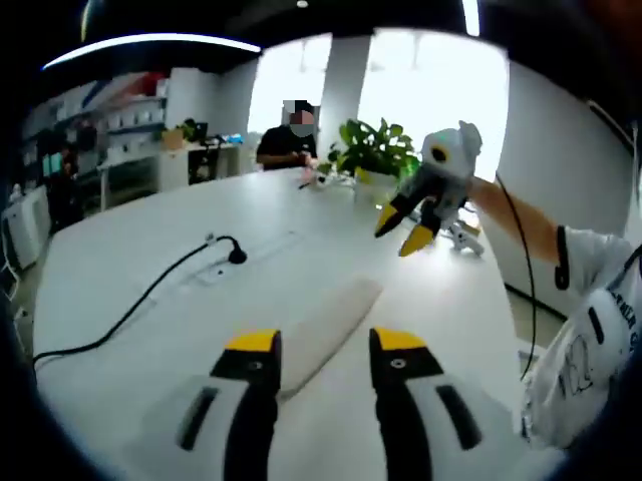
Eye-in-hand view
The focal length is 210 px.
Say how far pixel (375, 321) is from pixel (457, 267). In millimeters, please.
350

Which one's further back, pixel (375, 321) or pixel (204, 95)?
pixel (204, 95)

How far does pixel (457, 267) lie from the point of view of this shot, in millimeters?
502

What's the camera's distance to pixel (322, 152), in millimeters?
2826

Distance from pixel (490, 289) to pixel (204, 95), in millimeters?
5440

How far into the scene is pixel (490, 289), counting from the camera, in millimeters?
424

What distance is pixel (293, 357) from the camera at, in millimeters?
231

